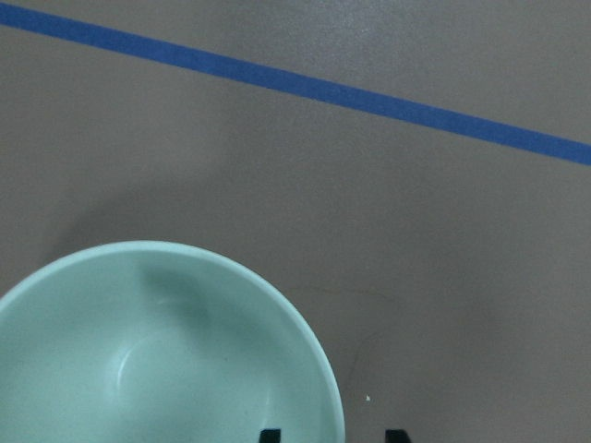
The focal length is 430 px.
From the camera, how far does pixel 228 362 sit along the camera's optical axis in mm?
194

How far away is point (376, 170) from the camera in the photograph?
0.672ft

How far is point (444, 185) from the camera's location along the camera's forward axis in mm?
206

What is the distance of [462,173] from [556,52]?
77 mm

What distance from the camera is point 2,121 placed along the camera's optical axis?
0.647ft

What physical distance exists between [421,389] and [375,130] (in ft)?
0.416

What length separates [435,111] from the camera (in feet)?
0.678

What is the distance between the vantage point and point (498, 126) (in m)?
0.208

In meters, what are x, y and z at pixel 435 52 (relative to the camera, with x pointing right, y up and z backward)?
(0.068, 0.082, -0.207)

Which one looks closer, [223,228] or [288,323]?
[288,323]

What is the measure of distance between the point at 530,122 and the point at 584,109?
2.9 centimetres

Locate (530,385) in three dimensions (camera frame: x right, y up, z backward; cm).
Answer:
(11.5, -8.1, -20.7)

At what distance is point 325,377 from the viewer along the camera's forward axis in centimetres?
15.0

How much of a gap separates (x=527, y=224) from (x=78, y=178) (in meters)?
0.216

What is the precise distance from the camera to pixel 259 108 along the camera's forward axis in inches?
7.98

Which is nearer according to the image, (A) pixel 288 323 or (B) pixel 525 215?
(A) pixel 288 323

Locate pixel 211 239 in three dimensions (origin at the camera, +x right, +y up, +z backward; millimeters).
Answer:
(-39, -9, -201)

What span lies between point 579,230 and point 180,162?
197 millimetres

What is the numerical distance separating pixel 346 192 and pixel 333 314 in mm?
59

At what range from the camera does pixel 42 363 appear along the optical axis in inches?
6.61

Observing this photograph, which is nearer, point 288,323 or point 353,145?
point 288,323
